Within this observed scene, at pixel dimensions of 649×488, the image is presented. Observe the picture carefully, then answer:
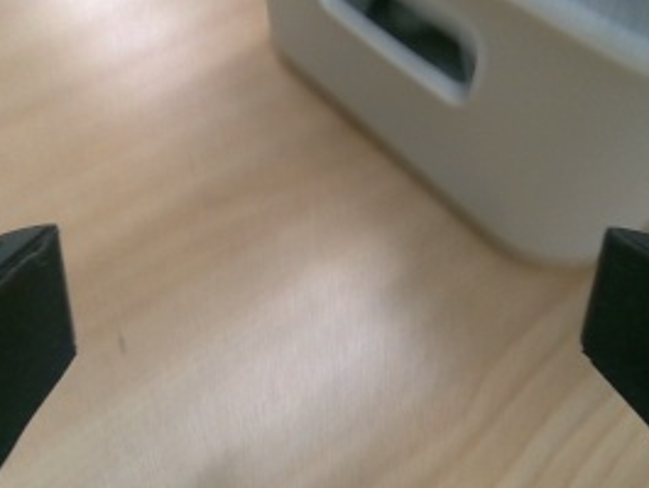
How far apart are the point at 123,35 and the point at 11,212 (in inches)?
4.26

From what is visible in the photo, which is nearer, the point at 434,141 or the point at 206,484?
the point at 206,484

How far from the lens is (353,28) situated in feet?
0.63

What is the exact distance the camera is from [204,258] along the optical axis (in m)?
0.20

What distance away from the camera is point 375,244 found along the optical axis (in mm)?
202

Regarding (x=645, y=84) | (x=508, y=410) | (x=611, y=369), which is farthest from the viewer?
(x=508, y=410)

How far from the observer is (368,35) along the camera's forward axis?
0.621 feet

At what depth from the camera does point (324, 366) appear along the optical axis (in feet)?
0.58

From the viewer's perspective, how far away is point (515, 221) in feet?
0.61

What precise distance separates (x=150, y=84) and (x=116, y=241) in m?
0.08

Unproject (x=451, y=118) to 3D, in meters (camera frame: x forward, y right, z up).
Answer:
(0.178, 0.041, 0.041)

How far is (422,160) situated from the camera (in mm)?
209

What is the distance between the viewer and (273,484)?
0.522 ft

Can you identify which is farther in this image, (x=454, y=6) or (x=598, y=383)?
(x=598, y=383)

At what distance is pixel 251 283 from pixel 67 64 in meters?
0.15

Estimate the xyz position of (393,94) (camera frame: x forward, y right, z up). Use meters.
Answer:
(0.196, 0.024, 0.054)

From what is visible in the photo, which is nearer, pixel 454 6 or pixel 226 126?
pixel 454 6

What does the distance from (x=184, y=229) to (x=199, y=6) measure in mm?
135

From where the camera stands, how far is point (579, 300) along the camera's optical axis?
0.632 feet

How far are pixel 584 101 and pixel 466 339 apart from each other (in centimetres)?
8.5

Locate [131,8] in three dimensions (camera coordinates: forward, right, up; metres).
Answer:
(0.269, -0.100, 0.121)

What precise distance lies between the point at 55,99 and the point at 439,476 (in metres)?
0.22

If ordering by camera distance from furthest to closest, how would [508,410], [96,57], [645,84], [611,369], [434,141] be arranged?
[96,57] > [434,141] > [508,410] > [645,84] > [611,369]
